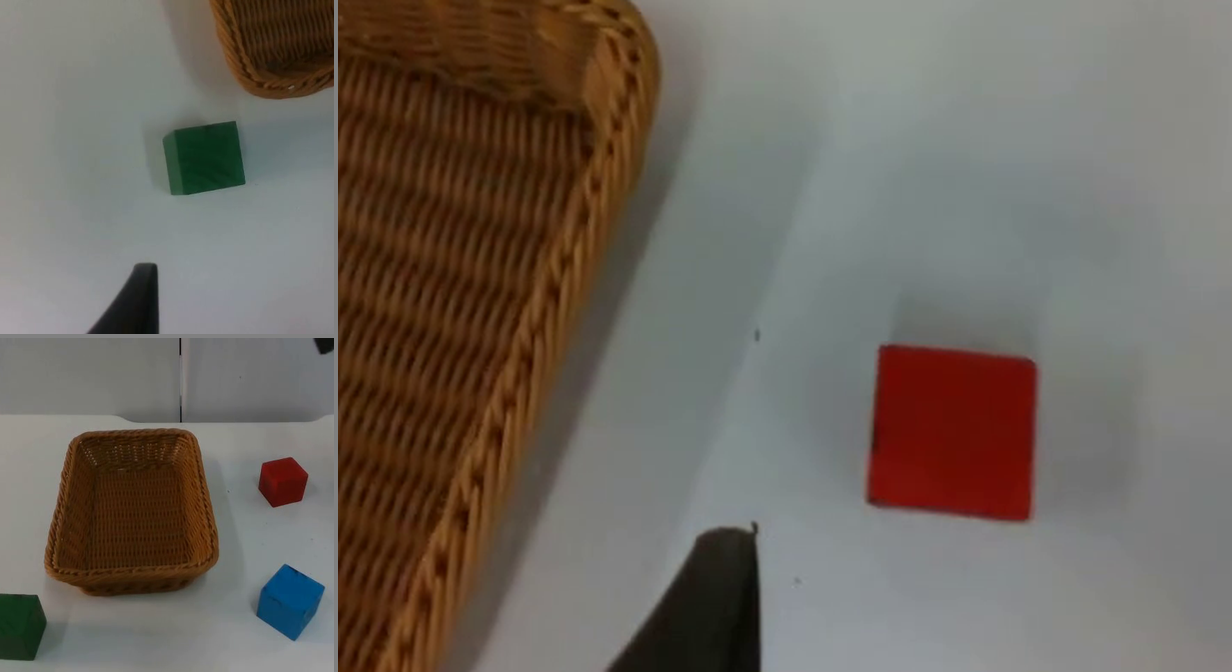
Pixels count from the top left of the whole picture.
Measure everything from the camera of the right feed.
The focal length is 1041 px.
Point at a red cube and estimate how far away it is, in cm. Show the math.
Location: (955, 431)
Opposite edges: (947, 514), (962, 350)
Size in the image = √((962 − 947)² + (514 − 350)²) = 165 px
Real size ≈ 4.9 cm
Distance = focal length × real size / size in the image = 1041 × 4.9 / 165 = 30.9 cm
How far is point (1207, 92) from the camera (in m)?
0.381
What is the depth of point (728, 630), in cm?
9.2
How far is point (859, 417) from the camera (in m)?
0.366
